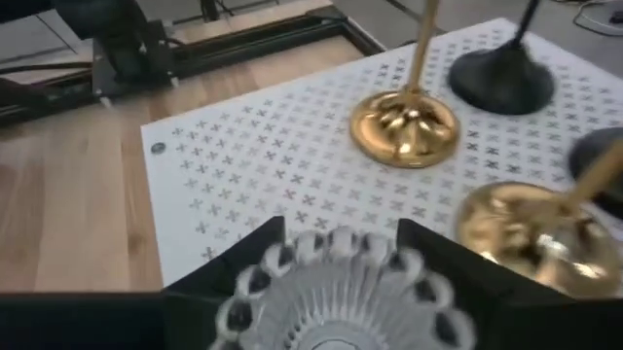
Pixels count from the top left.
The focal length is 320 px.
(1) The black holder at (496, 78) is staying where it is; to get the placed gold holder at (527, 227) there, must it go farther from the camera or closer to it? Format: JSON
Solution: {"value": "farther"}
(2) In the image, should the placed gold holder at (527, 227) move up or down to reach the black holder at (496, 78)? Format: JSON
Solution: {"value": "up"}
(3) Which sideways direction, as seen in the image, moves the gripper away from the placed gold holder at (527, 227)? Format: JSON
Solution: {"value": "left"}
